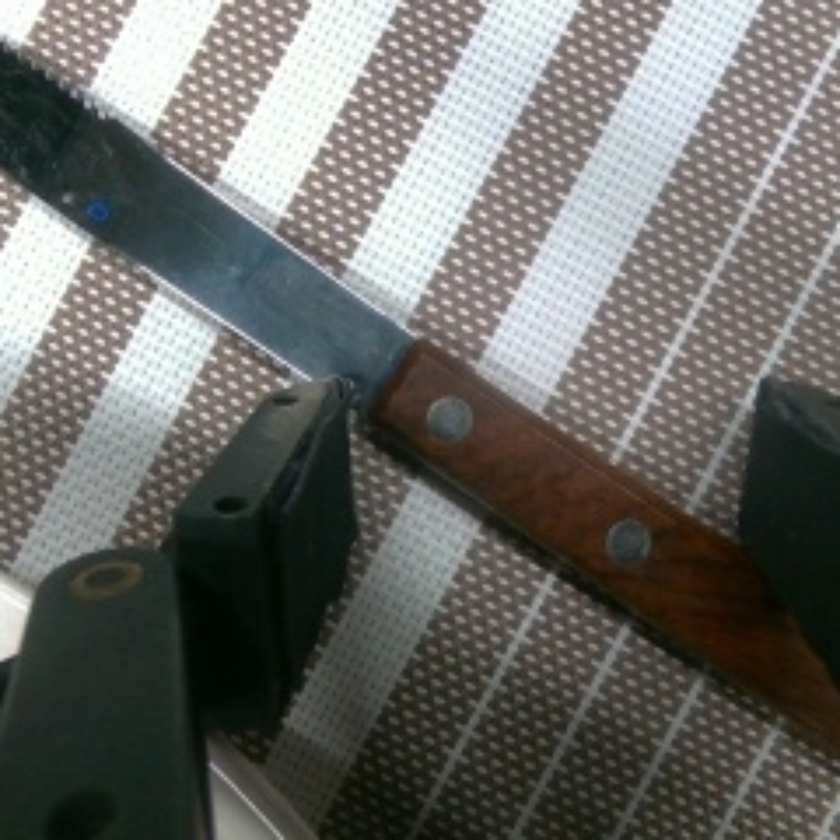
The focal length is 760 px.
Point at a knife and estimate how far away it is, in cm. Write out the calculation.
Pixel: (656, 561)
Edges: (370, 426), (429, 343)
Size in the image = sqrt((429 - 370)**2 + (426 - 343)**2) = 102 px
True size ~ 1.4 cm
Depth = focal length * true size / size in the image = 760 * 1.4 / 102 = 10.4 cm
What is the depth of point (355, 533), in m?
0.105
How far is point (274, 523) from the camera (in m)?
0.068
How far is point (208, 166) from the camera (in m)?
0.108
